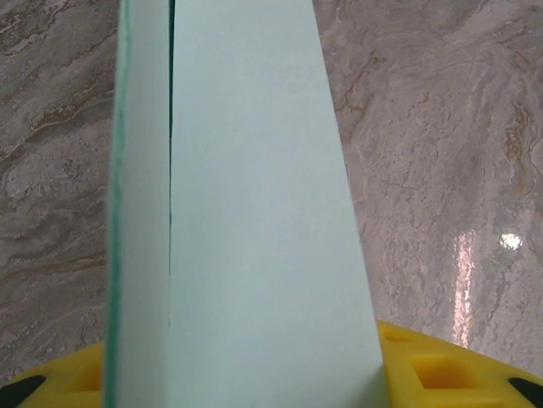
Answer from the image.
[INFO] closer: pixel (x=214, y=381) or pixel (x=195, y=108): Pixel (x=214, y=381)
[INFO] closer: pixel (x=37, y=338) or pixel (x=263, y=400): Pixel (x=263, y=400)
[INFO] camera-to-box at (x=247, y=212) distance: 2.9 inches
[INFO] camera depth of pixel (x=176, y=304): 2.6 inches
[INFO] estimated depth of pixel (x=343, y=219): 3.0 inches
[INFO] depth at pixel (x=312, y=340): 2.6 inches
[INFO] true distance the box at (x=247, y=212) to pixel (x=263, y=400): 1.3 inches
